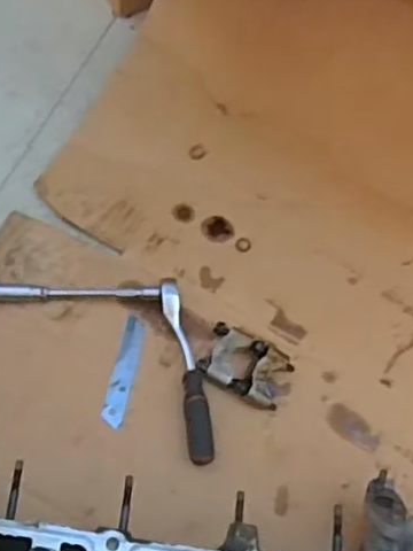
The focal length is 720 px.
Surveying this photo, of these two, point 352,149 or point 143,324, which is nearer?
point 143,324

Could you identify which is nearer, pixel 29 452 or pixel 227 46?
pixel 29 452

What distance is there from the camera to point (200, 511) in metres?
0.533

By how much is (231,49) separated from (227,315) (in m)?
0.261

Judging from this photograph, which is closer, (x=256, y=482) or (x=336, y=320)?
(x=256, y=482)

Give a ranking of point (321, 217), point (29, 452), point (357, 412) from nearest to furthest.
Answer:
point (29, 452)
point (357, 412)
point (321, 217)

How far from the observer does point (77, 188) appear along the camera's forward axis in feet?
2.118

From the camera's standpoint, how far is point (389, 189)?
685 millimetres

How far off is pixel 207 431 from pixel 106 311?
13.3cm

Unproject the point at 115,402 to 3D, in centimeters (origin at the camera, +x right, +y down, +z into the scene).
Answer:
(-7.3, 10.2, 56.4)

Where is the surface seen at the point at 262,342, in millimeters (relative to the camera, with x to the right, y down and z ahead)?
(43, 55, 584)

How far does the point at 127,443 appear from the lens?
21.71 inches

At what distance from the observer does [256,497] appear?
54.8 cm

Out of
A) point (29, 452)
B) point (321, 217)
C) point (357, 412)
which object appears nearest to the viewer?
point (29, 452)

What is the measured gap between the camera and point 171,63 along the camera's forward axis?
69.8cm

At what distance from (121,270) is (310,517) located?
0.251 m

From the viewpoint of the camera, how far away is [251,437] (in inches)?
22.25

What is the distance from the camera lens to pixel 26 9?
744 mm

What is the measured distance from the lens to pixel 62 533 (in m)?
0.401

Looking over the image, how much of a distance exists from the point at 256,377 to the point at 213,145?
232mm

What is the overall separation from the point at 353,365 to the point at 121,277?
205 millimetres

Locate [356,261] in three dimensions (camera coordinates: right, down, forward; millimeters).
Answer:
(126, -11, 645)

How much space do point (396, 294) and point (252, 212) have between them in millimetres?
141
